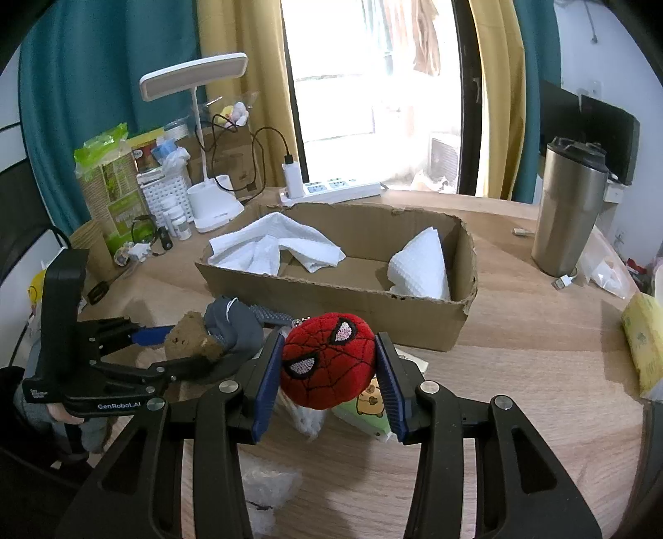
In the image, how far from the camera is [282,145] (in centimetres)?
58.0

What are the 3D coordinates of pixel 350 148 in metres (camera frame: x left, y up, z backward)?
(-0.214, 1.141, -2.185)

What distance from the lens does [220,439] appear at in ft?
0.178

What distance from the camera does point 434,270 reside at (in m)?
0.218

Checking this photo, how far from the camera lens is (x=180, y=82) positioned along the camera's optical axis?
0.229 m

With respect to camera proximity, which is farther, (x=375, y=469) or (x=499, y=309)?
(x=499, y=309)

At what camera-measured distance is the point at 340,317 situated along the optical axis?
118 mm

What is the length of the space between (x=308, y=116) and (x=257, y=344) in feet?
7.428

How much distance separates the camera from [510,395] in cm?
14.8

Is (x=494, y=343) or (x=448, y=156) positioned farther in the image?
(x=448, y=156)

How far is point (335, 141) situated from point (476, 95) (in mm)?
1518

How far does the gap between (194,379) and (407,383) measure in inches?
7.64

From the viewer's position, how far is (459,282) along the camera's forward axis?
0.210 meters

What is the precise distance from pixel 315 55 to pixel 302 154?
1.504 m

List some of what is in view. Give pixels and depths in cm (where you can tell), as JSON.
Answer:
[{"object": "red Spider-Man plush ball", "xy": [327, 360], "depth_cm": 10.3}, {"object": "open cardboard box", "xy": [331, 299], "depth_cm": 19.1}, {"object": "small cartoon-printed pack", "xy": [365, 402], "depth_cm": 15.2}, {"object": "white desk lamp", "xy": [206, 199], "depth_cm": 44.2}, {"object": "steel tumbler", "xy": [568, 207]}, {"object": "power strip", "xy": [331, 189], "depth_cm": 44.5}]

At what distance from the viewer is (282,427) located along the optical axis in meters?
0.166

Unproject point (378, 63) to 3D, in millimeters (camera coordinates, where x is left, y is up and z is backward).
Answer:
(-300, 1236, -1129)

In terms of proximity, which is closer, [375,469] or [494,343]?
[375,469]
